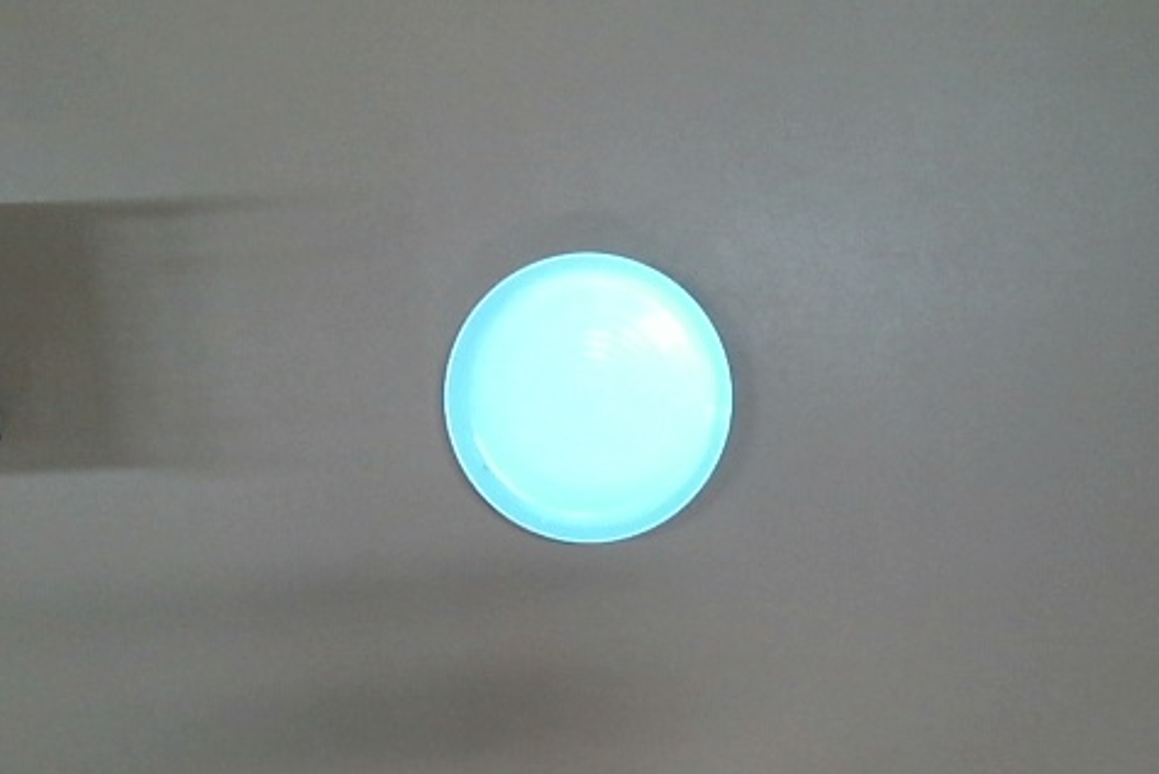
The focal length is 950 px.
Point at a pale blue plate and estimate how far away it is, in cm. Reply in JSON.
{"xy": [586, 382], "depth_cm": 62.0}
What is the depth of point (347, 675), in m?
0.650
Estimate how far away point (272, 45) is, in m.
0.593
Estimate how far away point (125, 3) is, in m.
0.590
